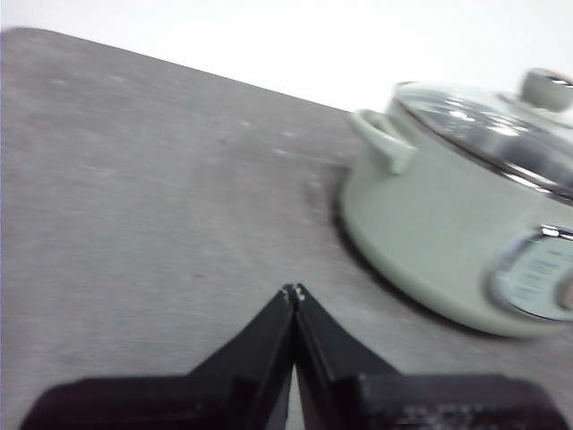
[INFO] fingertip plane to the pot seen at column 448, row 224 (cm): 16.4
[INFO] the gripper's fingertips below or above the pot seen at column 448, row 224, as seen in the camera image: below
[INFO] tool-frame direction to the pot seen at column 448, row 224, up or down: down
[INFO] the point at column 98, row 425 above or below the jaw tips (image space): below
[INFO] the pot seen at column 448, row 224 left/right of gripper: right
